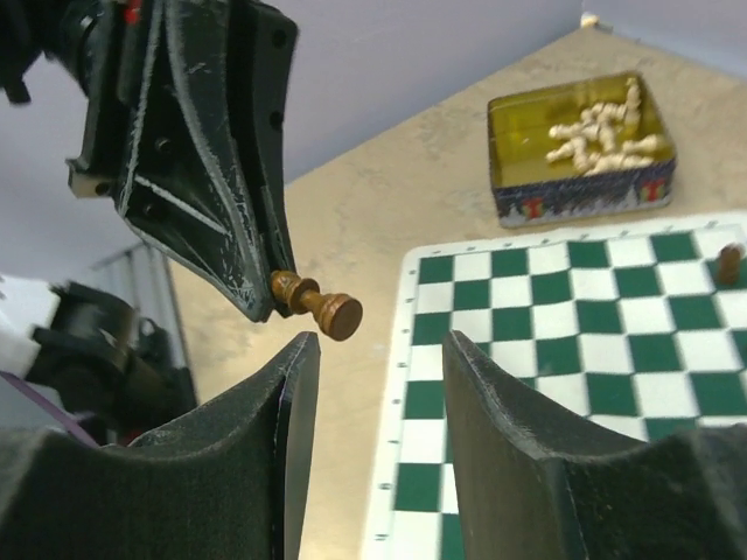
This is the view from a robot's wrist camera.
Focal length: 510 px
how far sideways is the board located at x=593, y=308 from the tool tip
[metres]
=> Right by 0.18 metres
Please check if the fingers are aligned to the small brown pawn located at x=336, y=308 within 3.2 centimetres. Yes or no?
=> Yes
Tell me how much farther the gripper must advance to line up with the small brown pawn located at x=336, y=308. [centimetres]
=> 2 centimetres
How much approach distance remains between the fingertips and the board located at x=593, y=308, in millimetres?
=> 180 millimetres
